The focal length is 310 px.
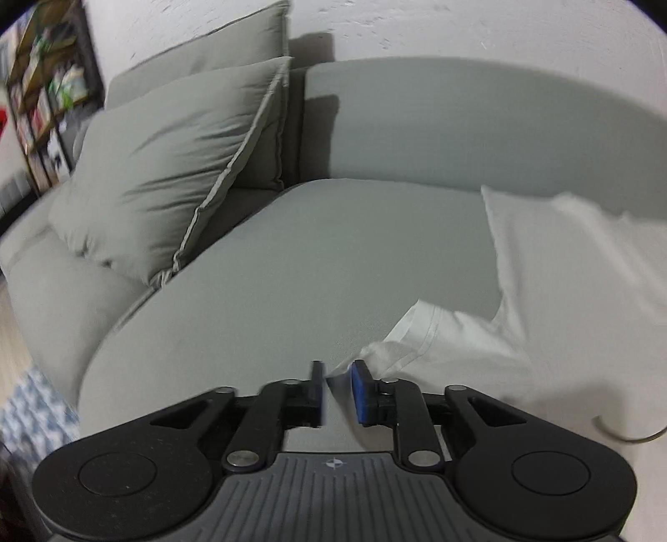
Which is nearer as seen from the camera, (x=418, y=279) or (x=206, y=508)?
(x=206, y=508)

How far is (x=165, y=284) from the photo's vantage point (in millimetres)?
445

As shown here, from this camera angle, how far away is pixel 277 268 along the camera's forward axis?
1.336ft

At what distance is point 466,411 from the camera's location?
7.9cm

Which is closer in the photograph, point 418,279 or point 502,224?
point 418,279

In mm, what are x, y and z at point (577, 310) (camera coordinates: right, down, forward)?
(278, 20, 274)

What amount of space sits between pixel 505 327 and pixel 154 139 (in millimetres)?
684

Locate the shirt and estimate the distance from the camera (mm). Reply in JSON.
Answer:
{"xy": [563, 292], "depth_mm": 297}

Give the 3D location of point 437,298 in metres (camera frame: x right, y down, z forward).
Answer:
(0.112, 0.006, 0.326)

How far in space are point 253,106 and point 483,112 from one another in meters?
0.441

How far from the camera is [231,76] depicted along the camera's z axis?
0.489 m

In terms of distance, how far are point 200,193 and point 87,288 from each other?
0.944 ft

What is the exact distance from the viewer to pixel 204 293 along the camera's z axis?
388 mm

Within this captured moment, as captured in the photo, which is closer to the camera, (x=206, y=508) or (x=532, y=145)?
(x=206, y=508)

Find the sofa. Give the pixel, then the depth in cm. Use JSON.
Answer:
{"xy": [292, 259], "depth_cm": 41.9}

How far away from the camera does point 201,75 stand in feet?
1.675

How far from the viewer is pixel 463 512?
43 millimetres

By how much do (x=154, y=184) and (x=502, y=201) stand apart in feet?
2.040

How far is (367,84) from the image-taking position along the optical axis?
561 millimetres

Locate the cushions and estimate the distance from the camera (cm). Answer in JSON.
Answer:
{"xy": [167, 167], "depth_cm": 48.1}
